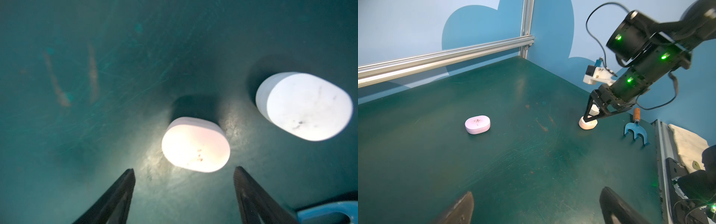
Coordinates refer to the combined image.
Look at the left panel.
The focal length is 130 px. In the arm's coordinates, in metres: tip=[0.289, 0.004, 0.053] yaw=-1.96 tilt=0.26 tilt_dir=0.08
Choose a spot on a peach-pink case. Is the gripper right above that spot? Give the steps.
Peach-pink case: pixel (195, 144)
Going straight down, the gripper lands at: (181, 158)
Gap right in the picture ≈ 0.011 m
Gap up in the picture ≈ 0.014 m
Picture right, in the arm's axes = (cos(yaw), sin(yaw)) = (cos(-1.96), sin(-1.96)) = (-0.379, -0.925)
Picture up, in the arm's axes = (-sin(yaw), cos(yaw)) = (0.925, -0.379)
Move = gap right * picture right + gap up * picture up = 0.011 * (-0.379, -0.925) + 0.014 * (0.925, -0.379) = (0.009, -0.015) m
New position = tip + move = (0.289, 0.004) + (0.009, -0.015) = (0.298, -0.011) m
Distance to move = sqrt(0.009^2 + (-0.015)^2) = 0.017 m
Lined up (within 0.02 m)? 0.017 < 0.02, so yes
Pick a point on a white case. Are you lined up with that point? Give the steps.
White case: pixel (304, 106)
Going straight down, the gripper lands at: (181, 158)
Gap right in the picture ≈ 0.090 m
Gap up in the picture ≈ 0.048 m
Picture right, in the arm's axes = (cos(yaw), sin(yaw)) = (cos(-1.96), sin(-1.96)) = (-0.379, -0.925)
Picture up, in the arm's axes = (-sin(yaw), cos(yaw)) = (0.925, -0.379)
Move = gap right * picture right + gap up * picture up = 0.090 * (-0.379, -0.925) + 0.048 * (0.925, -0.379) = (0.010, -0.101) m
New position = tip + move = (0.289, 0.004) + (0.010, -0.101) = (0.299, -0.097) m
Distance to move = sqrt(0.010^2 + (-0.101)^2) = 0.101 m
Lined up (within 0.02 m)? 0.101 >= 0.02, so no
